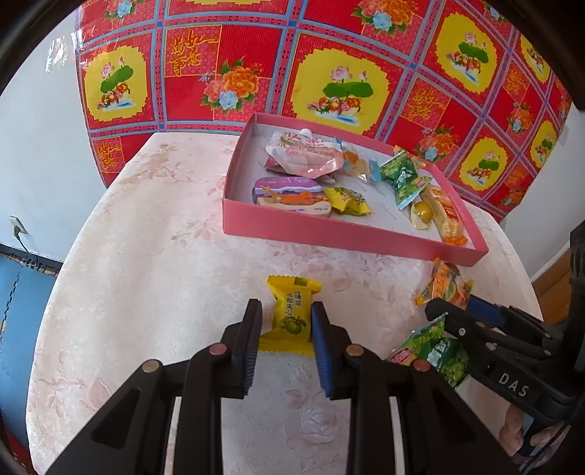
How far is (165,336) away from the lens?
0.10m

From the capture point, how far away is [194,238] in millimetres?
148

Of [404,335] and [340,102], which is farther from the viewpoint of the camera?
[340,102]

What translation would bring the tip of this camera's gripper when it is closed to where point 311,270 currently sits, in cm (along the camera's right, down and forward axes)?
(2.0, -2.0, 2.2)

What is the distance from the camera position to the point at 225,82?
195 millimetres

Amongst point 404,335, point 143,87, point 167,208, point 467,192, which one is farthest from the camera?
point 467,192

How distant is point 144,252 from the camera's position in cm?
13.2

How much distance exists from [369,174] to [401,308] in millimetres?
149

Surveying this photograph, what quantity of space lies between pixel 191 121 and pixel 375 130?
0.783 ft

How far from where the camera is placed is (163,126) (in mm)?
232

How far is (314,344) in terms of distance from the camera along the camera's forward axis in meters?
0.10

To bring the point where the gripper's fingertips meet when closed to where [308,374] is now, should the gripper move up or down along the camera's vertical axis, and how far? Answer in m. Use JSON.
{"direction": "down", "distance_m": 0.035}

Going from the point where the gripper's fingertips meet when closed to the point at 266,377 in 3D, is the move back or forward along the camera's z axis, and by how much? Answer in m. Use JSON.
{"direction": "back", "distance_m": 0.026}

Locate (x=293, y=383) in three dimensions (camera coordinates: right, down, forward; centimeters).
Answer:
(0.6, 7.3, 10.5)

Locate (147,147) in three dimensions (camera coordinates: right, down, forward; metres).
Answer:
(-0.158, -0.119, 0.206)

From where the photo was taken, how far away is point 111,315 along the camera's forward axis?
10.1 centimetres

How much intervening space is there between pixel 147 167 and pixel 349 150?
0.21 metres

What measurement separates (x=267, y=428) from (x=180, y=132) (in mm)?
318

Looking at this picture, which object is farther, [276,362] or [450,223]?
[450,223]

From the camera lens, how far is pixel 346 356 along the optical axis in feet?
0.24

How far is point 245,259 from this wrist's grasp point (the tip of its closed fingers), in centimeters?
4.1

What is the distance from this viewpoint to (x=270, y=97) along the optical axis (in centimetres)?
21.6

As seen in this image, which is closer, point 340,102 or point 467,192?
point 340,102

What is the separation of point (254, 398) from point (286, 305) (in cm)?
5.3

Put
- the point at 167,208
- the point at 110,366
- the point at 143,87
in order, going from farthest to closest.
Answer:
1. the point at 143,87
2. the point at 167,208
3. the point at 110,366

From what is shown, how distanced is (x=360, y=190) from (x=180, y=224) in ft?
0.59

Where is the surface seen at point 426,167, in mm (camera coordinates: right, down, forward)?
(219, -125, 275)
